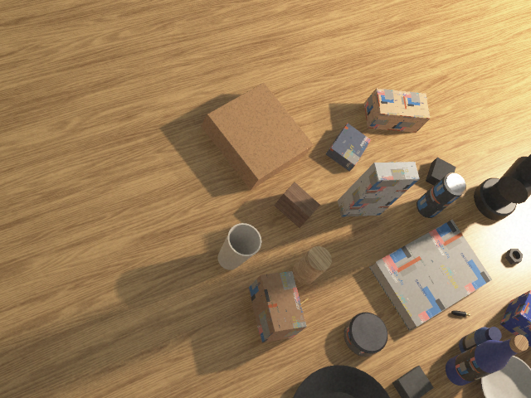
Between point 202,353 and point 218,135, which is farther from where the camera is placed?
point 218,135

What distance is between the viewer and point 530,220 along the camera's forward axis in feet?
6.590

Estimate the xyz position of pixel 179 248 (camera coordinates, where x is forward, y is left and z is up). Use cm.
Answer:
(169.7, 17.0, -9.8)

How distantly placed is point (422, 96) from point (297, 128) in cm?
32.9

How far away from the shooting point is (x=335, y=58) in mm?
2020

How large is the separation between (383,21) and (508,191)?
54.2 centimetres

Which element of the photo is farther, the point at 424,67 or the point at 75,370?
the point at 424,67

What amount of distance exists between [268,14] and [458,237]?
677mm

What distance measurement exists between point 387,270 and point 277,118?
398 mm

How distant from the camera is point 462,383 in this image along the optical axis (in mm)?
1754

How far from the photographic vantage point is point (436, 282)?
1.816 meters

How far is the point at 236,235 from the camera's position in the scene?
1.680 meters

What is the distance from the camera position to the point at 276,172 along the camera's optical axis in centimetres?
182.9

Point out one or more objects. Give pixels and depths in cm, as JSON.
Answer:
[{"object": "cup", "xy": [241, 243], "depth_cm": 169.9}, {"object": "box", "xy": [277, 306], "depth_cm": 162.5}]

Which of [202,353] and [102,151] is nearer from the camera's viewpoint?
[202,353]

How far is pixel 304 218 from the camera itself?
1766 millimetres

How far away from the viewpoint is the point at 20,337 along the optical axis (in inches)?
60.20

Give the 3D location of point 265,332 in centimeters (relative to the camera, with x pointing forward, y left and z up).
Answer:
(164.6, 0.1, -25.6)
